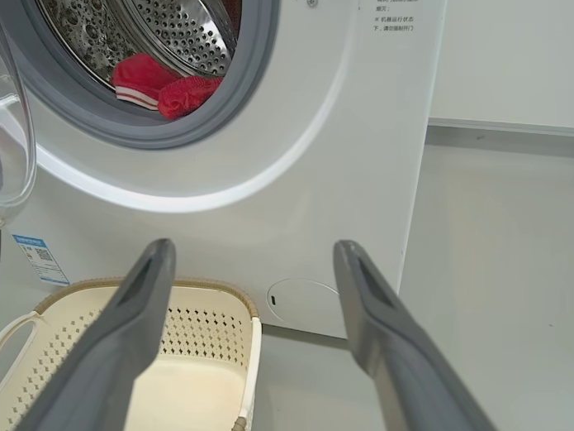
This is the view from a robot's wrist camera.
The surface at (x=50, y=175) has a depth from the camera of 466 millimeters.
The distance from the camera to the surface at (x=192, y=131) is 414 millimeters.
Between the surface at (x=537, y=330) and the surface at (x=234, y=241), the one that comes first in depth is the surface at (x=234, y=241).
